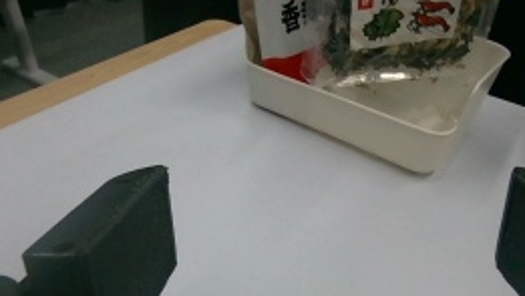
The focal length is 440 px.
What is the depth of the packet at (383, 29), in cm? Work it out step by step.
Actual size ≈ 15.8 cm
Opposite edges: (316, 29), (487, 29)
Apparent size = 487 - 316 = 171 px
Distance from the camera = focal length × actual size / apparent size = 440 × 15.8 / 171 = 40.7 cm
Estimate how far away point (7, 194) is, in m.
0.329
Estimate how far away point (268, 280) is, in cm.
30.0
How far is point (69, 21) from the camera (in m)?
2.063
